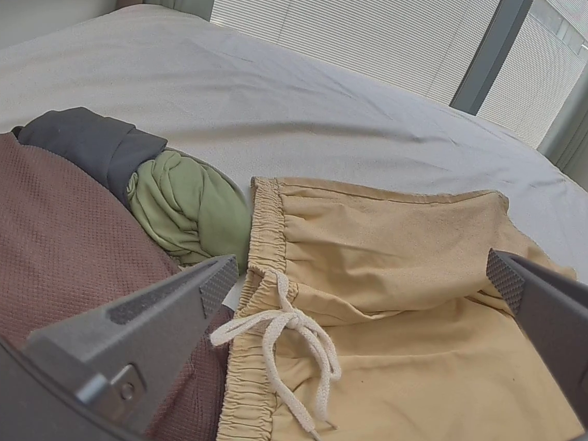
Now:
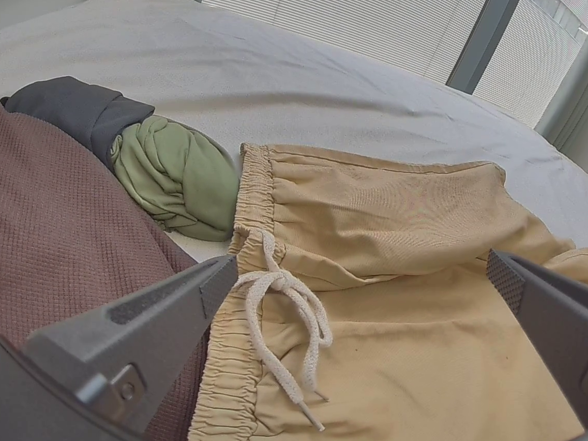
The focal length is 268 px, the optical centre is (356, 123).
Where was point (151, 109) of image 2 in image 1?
[164, 142]
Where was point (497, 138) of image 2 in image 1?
[501, 162]
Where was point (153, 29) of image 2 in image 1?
[163, 50]
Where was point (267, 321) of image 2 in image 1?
[280, 356]
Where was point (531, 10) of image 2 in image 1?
[535, 28]
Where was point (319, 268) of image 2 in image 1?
[329, 306]
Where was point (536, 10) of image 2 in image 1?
[540, 28]
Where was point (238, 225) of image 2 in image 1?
[251, 264]
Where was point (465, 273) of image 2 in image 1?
[468, 303]
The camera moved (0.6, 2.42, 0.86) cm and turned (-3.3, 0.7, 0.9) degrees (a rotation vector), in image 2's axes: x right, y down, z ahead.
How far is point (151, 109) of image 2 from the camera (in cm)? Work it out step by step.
Match in image 1: (164, 142)
Lens distortion: too large to triangulate
Depth ≈ 22.8 cm
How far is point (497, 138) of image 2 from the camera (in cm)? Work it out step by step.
Match in image 1: (501, 162)
Lens distortion: too large to triangulate
Depth ≈ 79.2 cm
